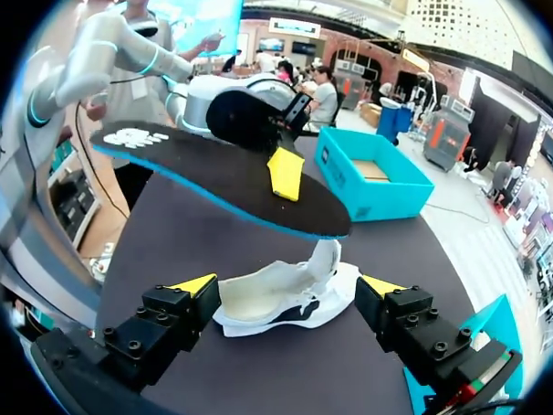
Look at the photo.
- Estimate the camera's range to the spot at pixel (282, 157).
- 15.0 cm.
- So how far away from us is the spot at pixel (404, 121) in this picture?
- 264.5 cm.
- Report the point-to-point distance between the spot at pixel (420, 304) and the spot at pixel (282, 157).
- 13.6 cm.
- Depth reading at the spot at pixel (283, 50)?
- 442.8 cm.
